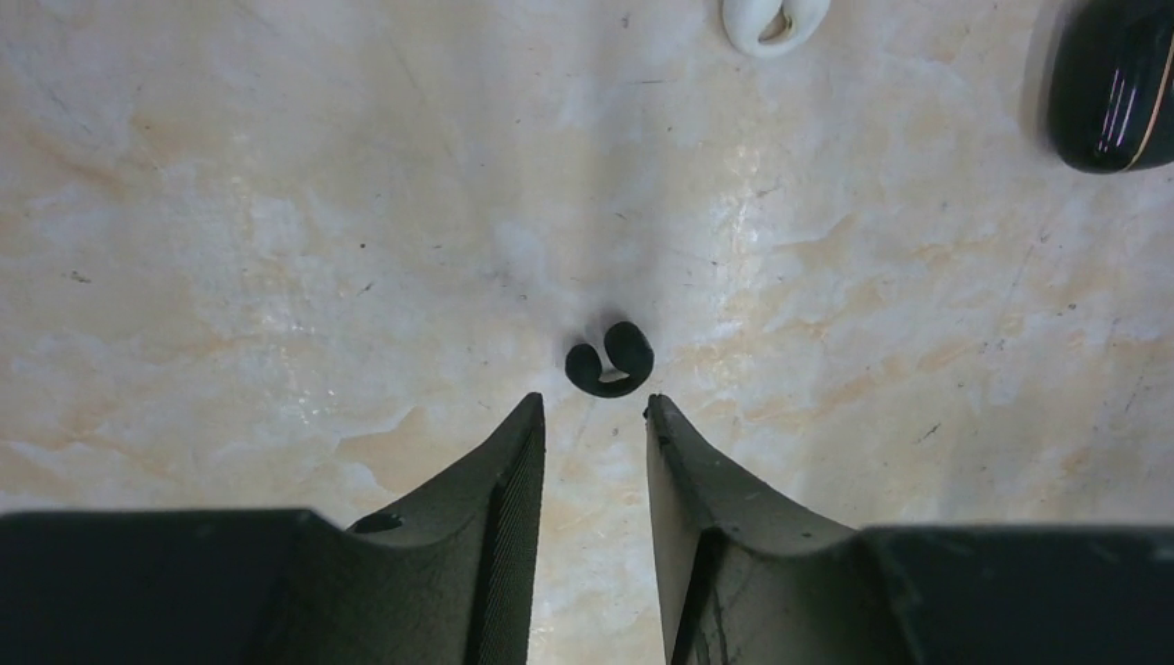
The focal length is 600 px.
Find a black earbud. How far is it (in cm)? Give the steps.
Position in the image: (625, 342)
Edge pixels: (574, 384), (649, 344)
Span in pixels = √((649 − 574)² + (384 − 344)²) = 85 px
Physical span ≈ 2.6 cm
Distance from the camera = focal length × physical span ÷ span in pixels = 600 × 2.6 ÷ 85 = 18.4 cm
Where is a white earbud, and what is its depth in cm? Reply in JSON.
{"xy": [796, 31], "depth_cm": 15.8}
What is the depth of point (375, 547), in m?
0.041
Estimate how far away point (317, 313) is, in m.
0.173
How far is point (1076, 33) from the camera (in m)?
0.169
